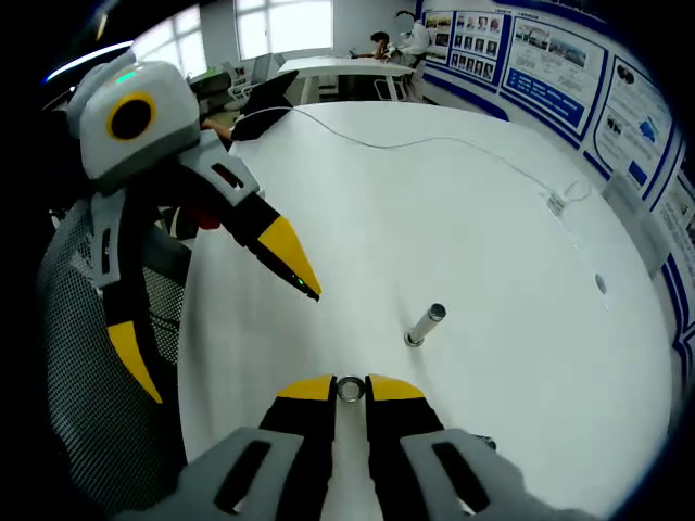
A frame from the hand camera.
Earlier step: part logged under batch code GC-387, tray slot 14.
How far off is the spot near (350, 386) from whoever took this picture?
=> ~11.8 centimetres
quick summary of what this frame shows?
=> A wrist fisheye view of a gripper holding a small metal part over a white table, with a metal cylinder standing on it, a second gripper at left, and people and wall posters in the background.
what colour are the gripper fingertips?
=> Yellow and black
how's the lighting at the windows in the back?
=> Very bright, blown out
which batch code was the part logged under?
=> GC-387
